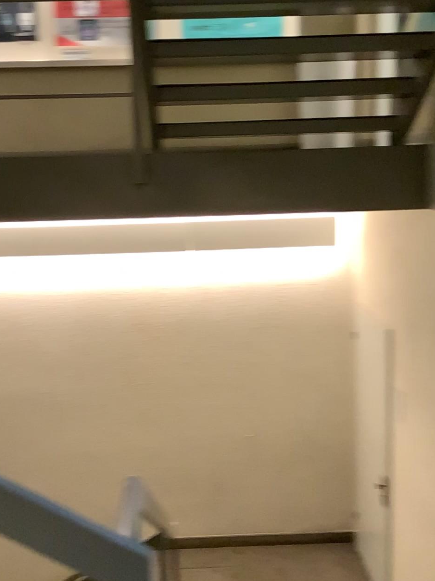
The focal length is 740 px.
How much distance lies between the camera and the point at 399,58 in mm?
3523

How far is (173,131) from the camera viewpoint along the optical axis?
3981 mm

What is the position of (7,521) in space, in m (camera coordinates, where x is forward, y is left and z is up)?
(1.23, 0.35, -0.38)

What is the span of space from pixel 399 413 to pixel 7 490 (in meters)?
3.04

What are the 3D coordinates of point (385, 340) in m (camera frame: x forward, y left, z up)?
(4.46, -1.01, -0.30)

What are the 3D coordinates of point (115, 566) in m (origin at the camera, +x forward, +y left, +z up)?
(1.28, 0.18, -0.47)

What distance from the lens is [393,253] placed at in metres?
4.11

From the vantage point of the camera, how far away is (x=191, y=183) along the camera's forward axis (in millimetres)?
4109

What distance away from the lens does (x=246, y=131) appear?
13.1ft

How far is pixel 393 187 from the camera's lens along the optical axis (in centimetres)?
409

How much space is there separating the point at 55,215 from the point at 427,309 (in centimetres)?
202

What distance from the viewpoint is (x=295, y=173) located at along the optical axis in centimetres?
412

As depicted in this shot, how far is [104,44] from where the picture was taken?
3.83 m

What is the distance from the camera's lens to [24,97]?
397 centimetres
